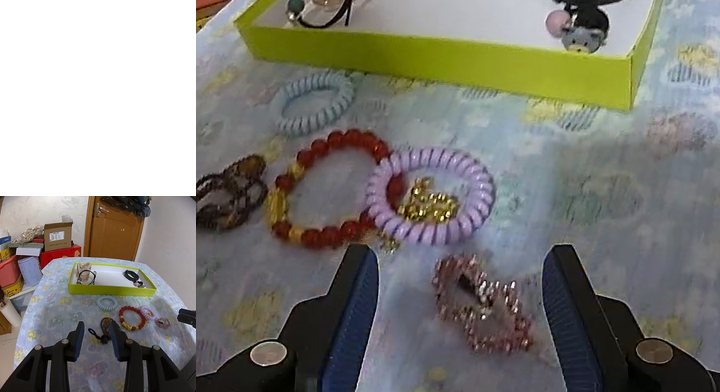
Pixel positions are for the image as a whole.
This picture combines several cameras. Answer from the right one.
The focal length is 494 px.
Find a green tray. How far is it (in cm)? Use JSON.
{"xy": [460, 68], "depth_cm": 25.4}
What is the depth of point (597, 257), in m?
0.18
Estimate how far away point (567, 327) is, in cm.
9.3
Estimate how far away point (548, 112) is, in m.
0.24
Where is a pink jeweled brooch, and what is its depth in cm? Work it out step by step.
Location: (481, 302)
Opposite edges: (445, 320), (518, 290)
Span in the image = √((518 - 445)² + (320 - 290)²) = 79 px
Actual span ≈ 2.9 cm
Depth = focal length × actual span / span in the image = 494 × 2.9 / 79 = 18.1 cm
